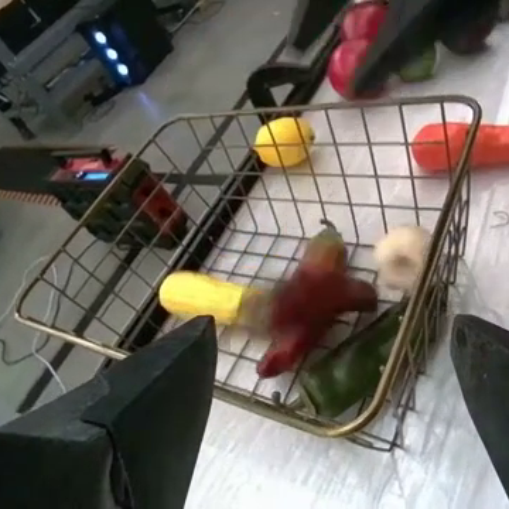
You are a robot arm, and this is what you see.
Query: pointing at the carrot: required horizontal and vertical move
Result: 6.6 inches right, then 0.6 inches up
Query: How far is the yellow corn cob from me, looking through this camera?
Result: 15.1 inches
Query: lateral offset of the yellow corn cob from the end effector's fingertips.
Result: 3.6 inches left
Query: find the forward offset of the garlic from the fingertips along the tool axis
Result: 8.7 inches
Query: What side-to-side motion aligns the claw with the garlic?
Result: 2.7 inches right
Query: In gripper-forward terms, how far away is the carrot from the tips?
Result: 11.4 inches
